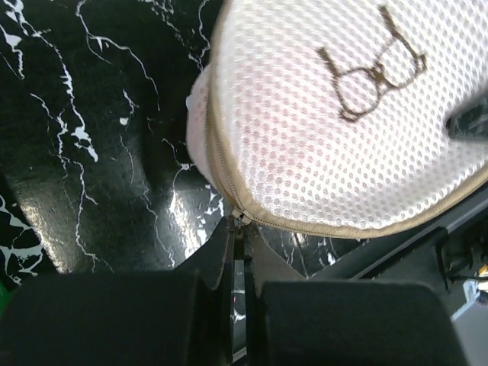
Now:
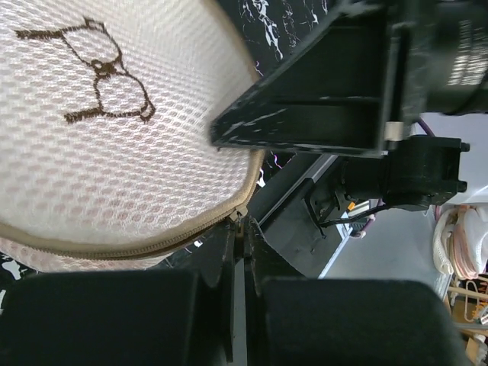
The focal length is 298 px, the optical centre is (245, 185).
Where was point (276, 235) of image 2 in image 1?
[400, 275]
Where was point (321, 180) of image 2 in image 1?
[456, 232]
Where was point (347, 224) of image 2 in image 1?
[475, 286]
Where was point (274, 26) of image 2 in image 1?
hidden
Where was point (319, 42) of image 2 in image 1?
out of view
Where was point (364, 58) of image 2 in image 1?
out of view
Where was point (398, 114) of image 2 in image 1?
moved
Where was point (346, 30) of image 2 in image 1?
out of view
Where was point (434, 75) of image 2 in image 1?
out of view
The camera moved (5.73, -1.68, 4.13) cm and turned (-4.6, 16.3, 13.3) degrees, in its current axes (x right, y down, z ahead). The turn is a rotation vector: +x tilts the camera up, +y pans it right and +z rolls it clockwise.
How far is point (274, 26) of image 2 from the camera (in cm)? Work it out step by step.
Match in image 1: hidden, so can't triangulate
Depth ≈ 36.3 cm
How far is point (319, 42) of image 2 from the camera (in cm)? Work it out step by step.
Match in image 1: out of view, so can't triangulate
Depth ≈ 13.3 cm
